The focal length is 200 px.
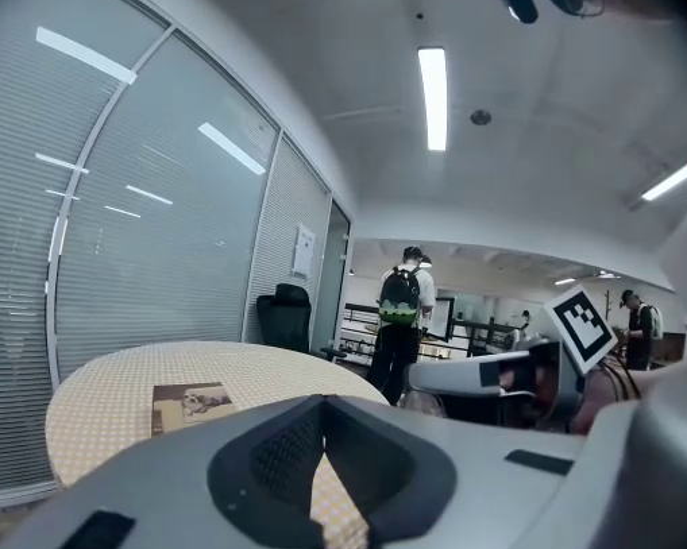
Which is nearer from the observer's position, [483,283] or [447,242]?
[447,242]

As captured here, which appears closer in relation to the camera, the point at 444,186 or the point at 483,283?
the point at 444,186

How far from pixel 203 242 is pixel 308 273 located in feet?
3.993

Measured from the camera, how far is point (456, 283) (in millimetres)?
3664

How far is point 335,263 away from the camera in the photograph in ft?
10.145

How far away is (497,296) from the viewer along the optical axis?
341.3cm

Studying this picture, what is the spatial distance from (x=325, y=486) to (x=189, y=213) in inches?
47.22

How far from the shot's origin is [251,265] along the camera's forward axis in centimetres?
131.6

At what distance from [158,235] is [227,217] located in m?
0.440

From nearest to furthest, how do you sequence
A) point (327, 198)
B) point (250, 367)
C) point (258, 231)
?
1. point (250, 367)
2. point (258, 231)
3. point (327, 198)

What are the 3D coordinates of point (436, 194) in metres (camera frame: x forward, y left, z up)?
(3.068, -1.470, 1.260)

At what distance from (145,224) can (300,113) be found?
1730mm

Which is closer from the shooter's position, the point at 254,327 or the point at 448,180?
the point at 254,327

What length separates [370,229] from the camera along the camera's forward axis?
10.854 feet

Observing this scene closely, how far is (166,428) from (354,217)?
3336mm

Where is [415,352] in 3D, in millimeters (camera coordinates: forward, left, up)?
(1764, -671, -705)

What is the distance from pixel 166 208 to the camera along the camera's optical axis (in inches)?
29.21

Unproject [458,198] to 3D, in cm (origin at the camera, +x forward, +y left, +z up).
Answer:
(295.4, -177.5, 118.2)

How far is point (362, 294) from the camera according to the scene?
12.704ft

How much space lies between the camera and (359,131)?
2.619m

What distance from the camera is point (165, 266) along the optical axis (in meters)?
0.755

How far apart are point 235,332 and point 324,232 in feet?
5.116

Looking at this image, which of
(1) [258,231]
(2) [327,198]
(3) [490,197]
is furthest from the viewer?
(3) [490,197]
